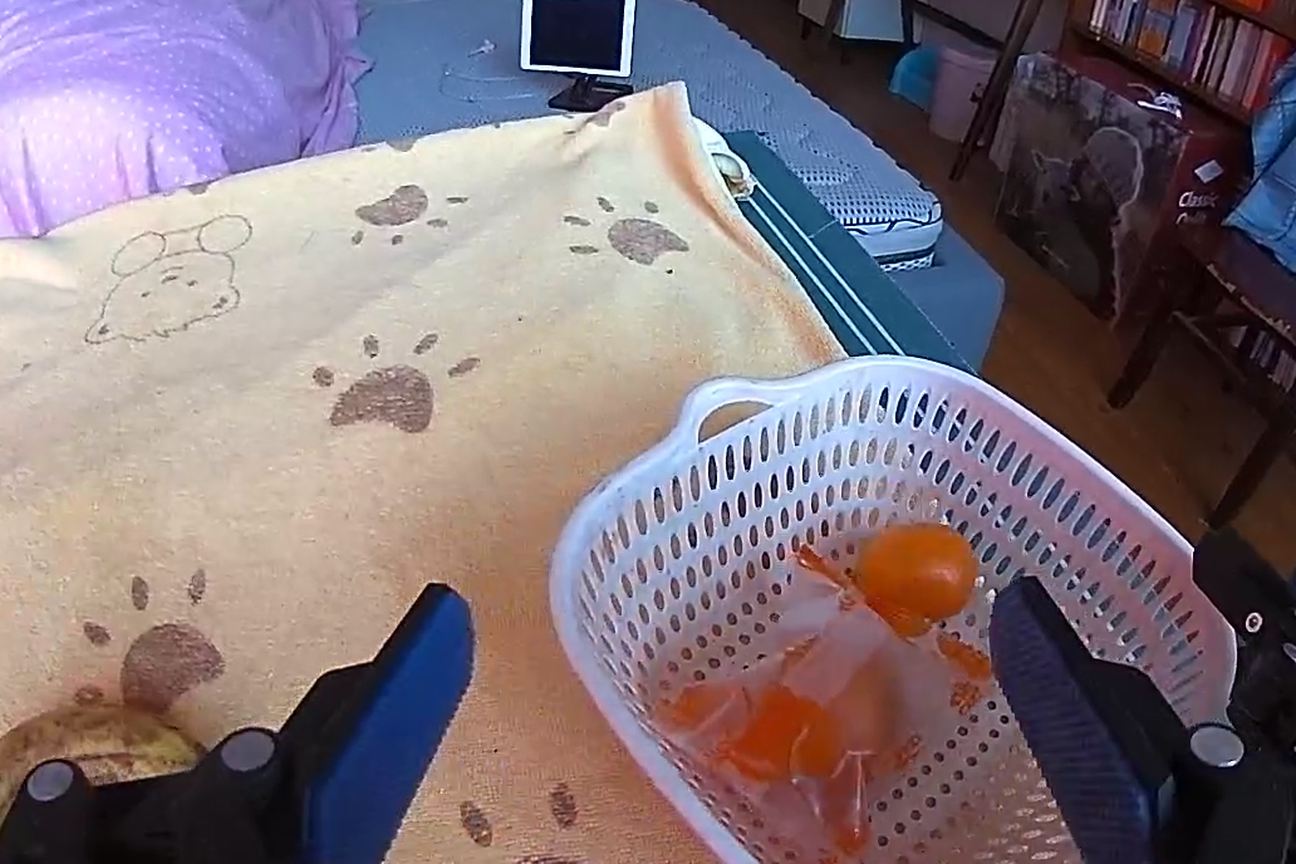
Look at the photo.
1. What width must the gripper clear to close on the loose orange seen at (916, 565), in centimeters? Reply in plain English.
The real-world width of the loose orange seen at (916, 565) is close to 4.0 cm.
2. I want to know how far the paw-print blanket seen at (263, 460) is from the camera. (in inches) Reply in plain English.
Relative to the camera, the paw-print blanket seen at (263, 460) sits at a depth of 10.6 in.
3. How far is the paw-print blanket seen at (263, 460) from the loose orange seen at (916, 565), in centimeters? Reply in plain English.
From the paw-print blanket seen at (263, 460) to the loose orange seen at (916, 565) it is 25.1 cm.
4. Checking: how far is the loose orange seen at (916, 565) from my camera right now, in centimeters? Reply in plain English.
In camera coordinates, the loose orange seen at (916, 565) has a depth of 23.6 cm.
